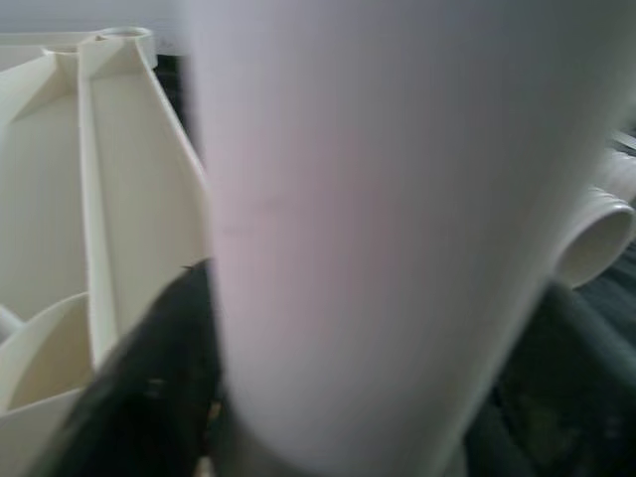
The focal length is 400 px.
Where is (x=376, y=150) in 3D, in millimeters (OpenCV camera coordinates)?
(7, -10, 50)

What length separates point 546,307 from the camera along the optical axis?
6.5 cm

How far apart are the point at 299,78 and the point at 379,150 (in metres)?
0.013

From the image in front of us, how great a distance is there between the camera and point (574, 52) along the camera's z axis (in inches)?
1.73

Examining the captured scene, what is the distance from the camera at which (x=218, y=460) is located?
0.064 m

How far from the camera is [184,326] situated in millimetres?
63

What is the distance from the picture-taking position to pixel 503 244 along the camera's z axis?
0.179 feet

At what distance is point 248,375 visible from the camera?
6.1 cm

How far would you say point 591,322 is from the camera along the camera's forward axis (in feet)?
0.207

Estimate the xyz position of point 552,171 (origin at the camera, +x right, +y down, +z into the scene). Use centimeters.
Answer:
(3.0, -0.8, 5.1)

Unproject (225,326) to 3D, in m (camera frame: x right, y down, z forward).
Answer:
(-0.014, 0.015, 0.063)

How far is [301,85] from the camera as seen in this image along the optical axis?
0.162 ft

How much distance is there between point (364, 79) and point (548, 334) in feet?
0.161

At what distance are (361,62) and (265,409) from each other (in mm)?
50

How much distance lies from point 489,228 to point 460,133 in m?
0.013

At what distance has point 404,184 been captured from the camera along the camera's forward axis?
0.051 metres
